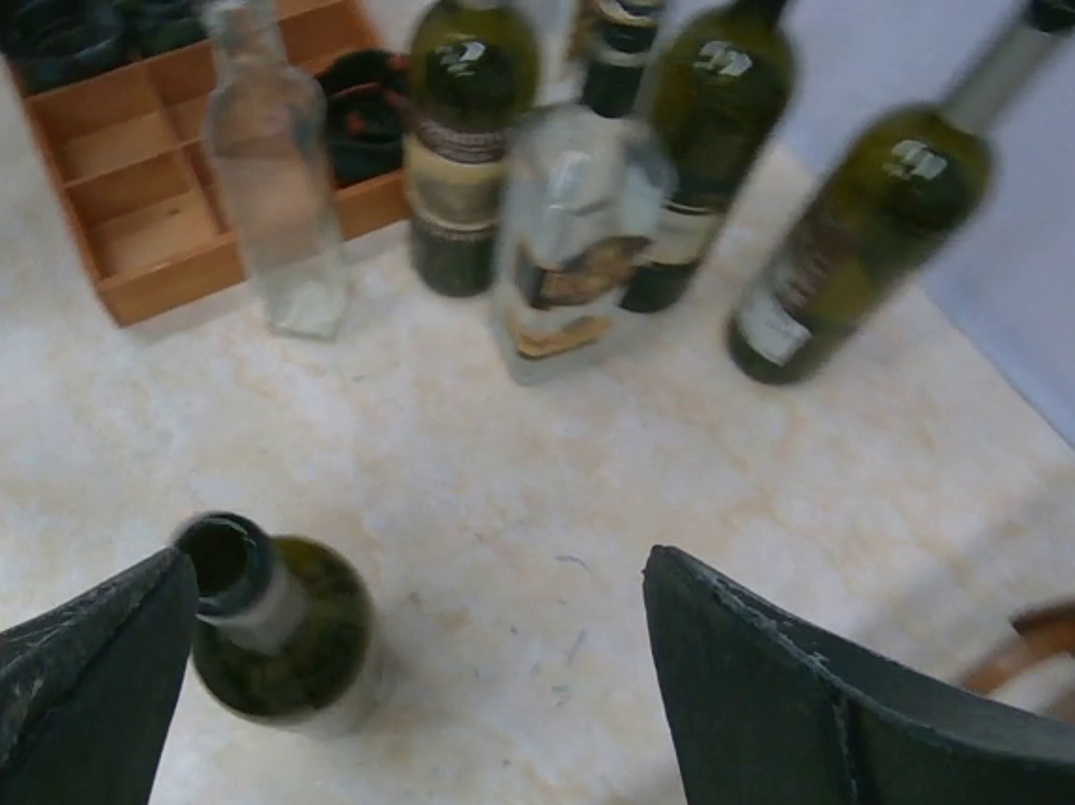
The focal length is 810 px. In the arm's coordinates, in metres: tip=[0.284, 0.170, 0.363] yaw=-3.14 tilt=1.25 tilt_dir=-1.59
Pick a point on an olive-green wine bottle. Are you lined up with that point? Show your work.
Olive-green wine bottle: pixel (896, 201)
Where the gripper would land if lowered straight down: (392, 713)
Offset right in the picture ≈ 0.236 m
Offset up in the picture ≈ 0.226 m
Picture right, in the arm's axes = (cos(yaw), sin(yaw)) = (cos(-3.14), sin(-3.14)) = (-1.000, -0.002)
Picture up, in the arm's axes = (-sin(yaw), cos(yaw)) = (0.002, -1.000)
Move = offset right * picture right + offset up * picture up = 0.236 * (-1.000, -0.002) + 0.226 * (0.002, -1.000) = (-0.236, -0.226) m
Goal = tip + move = (0.284, 0.170) + (-0.236, -0.226) = (0.048, -0.056) m
Length of the move = sqrt((-0.236)^2 + (-0.226)^2) = 0.327 m
Lined up (within 0.02 m)? 0.327 >= 0.02, so no
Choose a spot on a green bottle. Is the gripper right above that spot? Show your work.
Green bottle: pixel (725, 66)
Where the gripper would land if lowered straight down: (392, 713)
Offset right in the picture ≈ 0.152 m
Offset up in the picture ≈ 0.291 m
Picture right, in the arm's axes = (cos(yaw), sin(yaw)) = (cos(-3.14), sin(-3.14)) = (-1.000, -0.002)
Picture up, in the arm's axes = (-sin(yaw), cos(yaw)) = (0.002, -1.000)
Move = offset right * picture right + offset up * picture up = 0.152 * (-1.000, -0.002) + 0.291 * (0.002, -1.000) = (-0.151, -0.291) m
Goal = tip + move = (0.284, 0.170) + (-0.151, -0.291) = (0.133, -0.121) m
Length of the move = sqrt((-0.151)^2 + (-0.291)^2) = 0.328 m
Lined up (within 0.02 m)? 0.328 >= 0.02, so no
